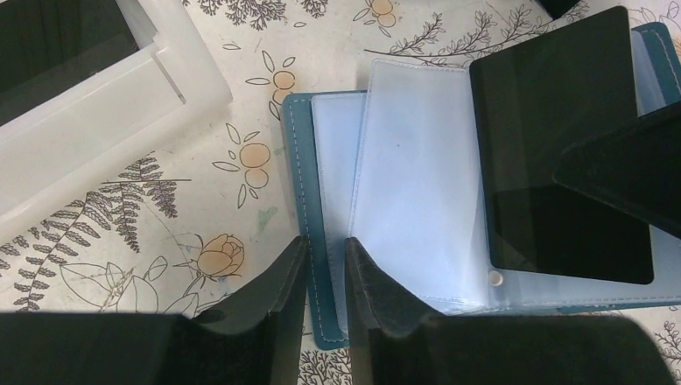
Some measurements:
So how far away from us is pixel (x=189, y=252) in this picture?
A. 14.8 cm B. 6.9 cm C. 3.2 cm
A
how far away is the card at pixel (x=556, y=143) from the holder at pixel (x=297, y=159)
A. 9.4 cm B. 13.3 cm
A
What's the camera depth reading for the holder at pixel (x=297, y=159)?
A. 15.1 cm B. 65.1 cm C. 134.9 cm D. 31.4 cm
A
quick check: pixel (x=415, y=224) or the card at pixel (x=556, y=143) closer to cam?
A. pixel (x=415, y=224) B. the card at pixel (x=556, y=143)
B
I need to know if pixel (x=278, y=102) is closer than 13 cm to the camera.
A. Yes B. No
B
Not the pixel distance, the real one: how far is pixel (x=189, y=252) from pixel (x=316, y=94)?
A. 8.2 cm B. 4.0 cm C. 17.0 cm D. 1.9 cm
A
